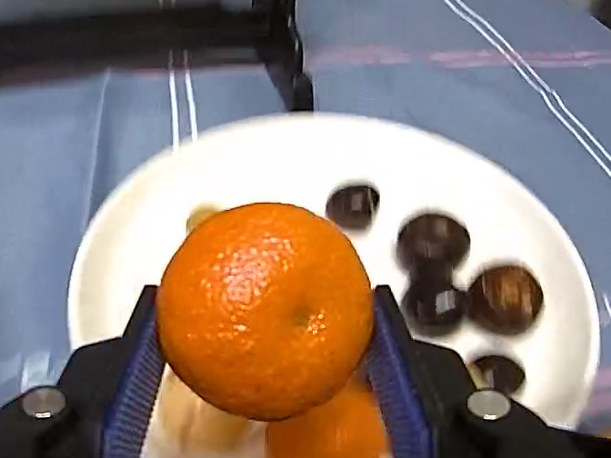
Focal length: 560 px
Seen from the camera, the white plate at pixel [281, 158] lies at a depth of 34.4 centimeters.
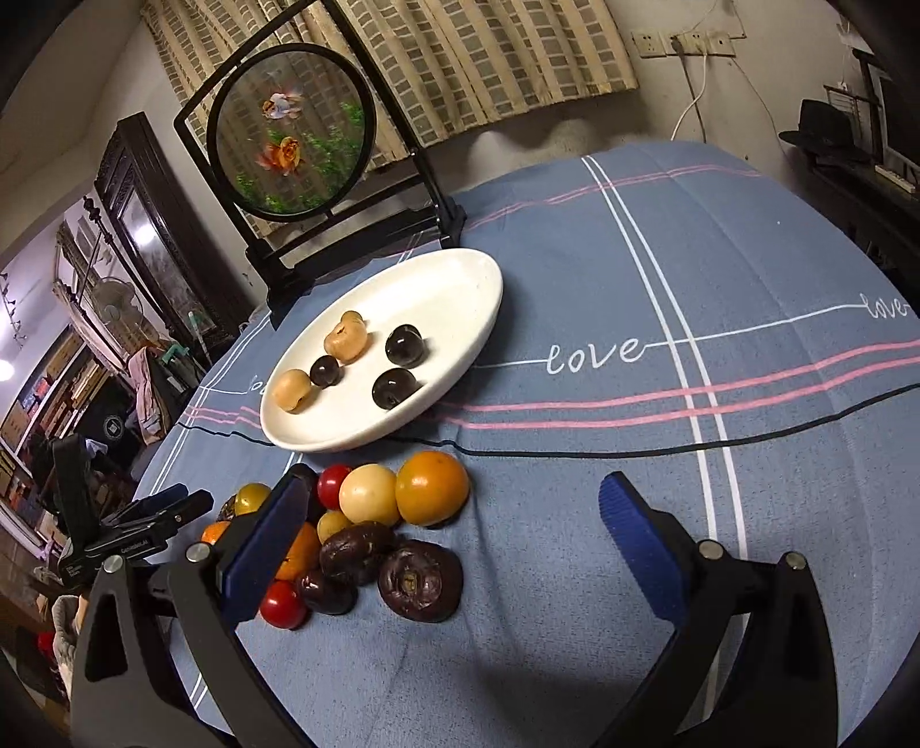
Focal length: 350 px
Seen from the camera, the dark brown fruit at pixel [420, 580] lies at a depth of 14.6 centimeters.
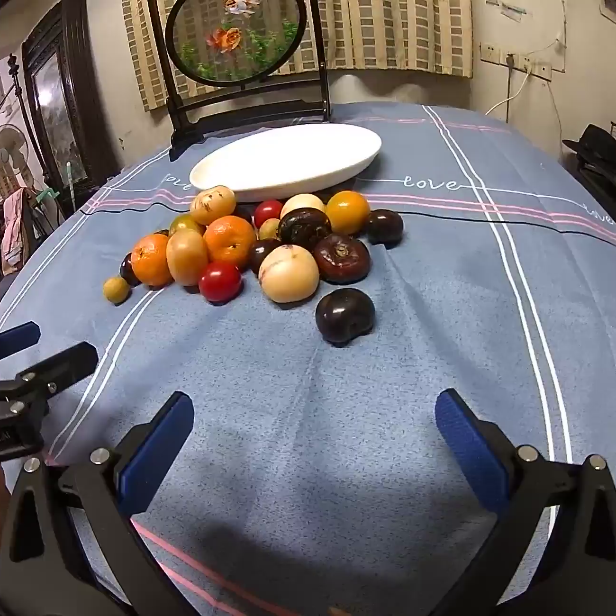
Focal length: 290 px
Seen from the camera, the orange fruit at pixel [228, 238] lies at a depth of 21.5 centimeters.
